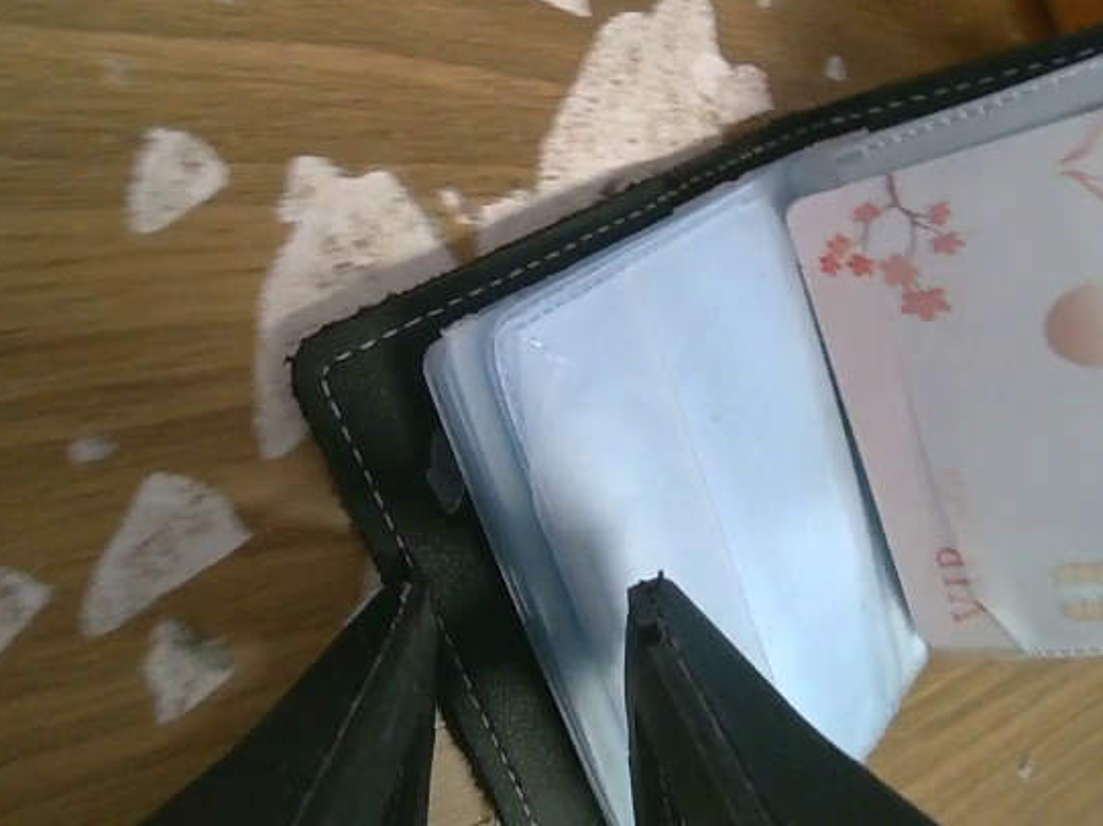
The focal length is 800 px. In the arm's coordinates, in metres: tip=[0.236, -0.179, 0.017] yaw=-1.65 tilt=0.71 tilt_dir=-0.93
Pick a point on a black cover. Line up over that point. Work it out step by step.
Black cover: at (487, 662)
Going straight down, the gripper lands at: (530, 632)
Offset right in the image ≈ -0.005 m
Offset up in the image ≈ -0.003 m
Image right, in the arm's axes = (cos(yaw), sin(yaw)) = (cos(-1.65), sin(-1.65)) = (-0.079, -0.997)
Image up, in the arm's axes = (-sin(yaw), cos(yaw)) = (0.997, -0.079)
Move = offset right * image right + offset up * image up = -0.005 * (-0.079, -0.997) + (-0.003) * (0.997, -0.079) = (-0.003, 0.005) m
Target = tip + move = (0.236, -0.179) + (-0.003, 0.005) = (0.233, -0.174) m
Distance to move = sqrt((-0.003)^2 + 0.005^2) = 0.006 m
Lined up to begin with (within 0.02 m)? 0.006 < 0.02, so yes
